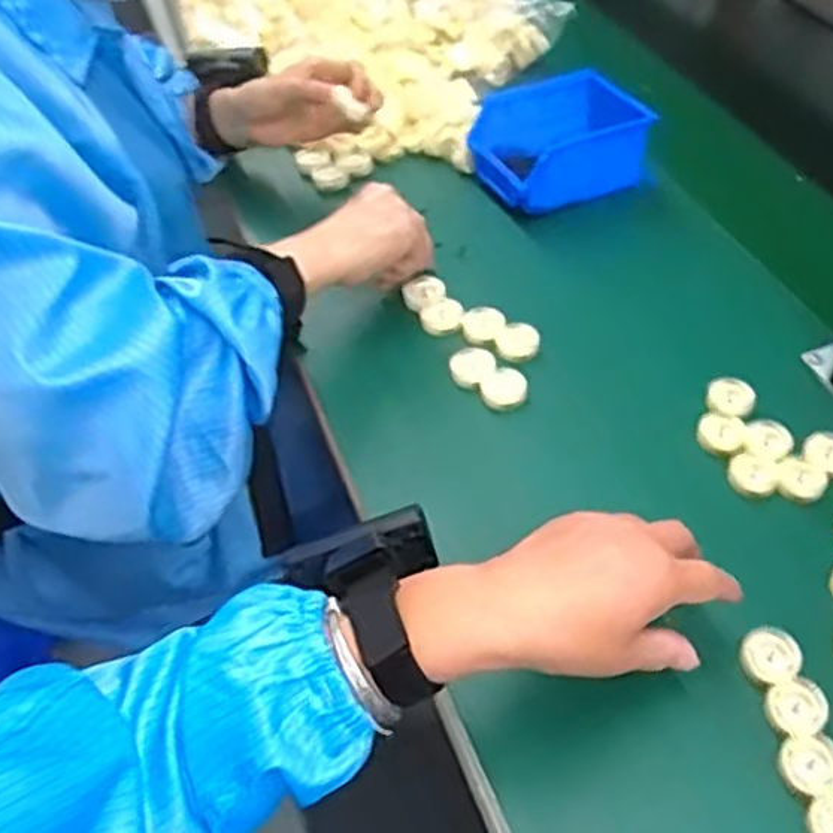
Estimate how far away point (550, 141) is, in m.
0.776
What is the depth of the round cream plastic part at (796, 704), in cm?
47.2
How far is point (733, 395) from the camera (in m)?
0.626
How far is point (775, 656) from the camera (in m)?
0.489
